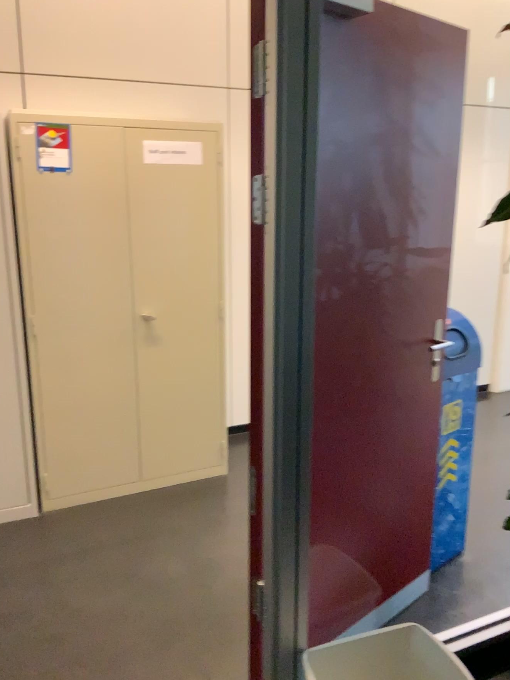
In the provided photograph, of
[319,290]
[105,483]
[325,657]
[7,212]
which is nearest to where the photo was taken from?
[319,290]

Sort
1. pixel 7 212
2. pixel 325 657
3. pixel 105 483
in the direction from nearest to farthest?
pixel 325 657
pixel 7 212
pixel 105 483

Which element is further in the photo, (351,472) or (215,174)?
(215,174)

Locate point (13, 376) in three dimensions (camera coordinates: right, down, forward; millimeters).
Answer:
(-1121, 171, 2875)

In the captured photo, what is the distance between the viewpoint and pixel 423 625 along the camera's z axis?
2.28 m

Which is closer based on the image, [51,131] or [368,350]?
[368,350]

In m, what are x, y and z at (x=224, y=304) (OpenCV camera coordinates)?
(-0.19, -0.22, 3.79)

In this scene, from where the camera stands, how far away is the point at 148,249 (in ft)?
10.0

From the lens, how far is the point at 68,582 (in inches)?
100

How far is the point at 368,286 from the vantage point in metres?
1.93

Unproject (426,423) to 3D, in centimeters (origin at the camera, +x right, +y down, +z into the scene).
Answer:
(63, 31, 228)

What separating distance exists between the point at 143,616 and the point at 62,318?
1386mm

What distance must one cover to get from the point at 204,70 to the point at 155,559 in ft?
8.46

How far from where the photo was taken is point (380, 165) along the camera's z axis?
1863 millimetres

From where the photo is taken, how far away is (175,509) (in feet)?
10.2

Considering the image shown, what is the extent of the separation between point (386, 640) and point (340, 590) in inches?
9.4

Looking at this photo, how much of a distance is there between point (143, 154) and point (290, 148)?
1.67 meters

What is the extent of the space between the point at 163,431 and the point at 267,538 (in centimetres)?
174

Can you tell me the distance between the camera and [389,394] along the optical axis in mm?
2102

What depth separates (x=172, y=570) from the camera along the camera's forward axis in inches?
103

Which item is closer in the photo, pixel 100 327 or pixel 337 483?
pixel 337 483

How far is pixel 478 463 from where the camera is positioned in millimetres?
3722

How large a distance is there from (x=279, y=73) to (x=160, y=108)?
2162 mm
